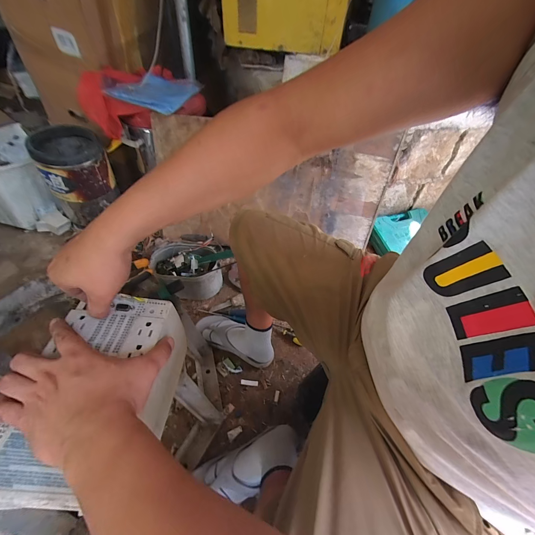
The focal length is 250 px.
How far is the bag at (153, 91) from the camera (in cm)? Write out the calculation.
Opposite edges: (104, 93), (201, 86)
Real size ~ 38.5 cm
Size in pixels = sqrt((201 - 104)**2 + (93 - 86)**2) = 97 px
Depth = focal length * real size / size in pixels = 250 * 38.5 / 97 = 99.2 cm
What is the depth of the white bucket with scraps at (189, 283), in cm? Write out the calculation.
Opposite edges: (151, 269), (221, 269)
Real size ~ 25.7 cm
Size in pixels = 221 - 151 = 70 px
Depth = focal length * real size / size in pixels = 250 * 25.7 / 70 = 91.8 cm
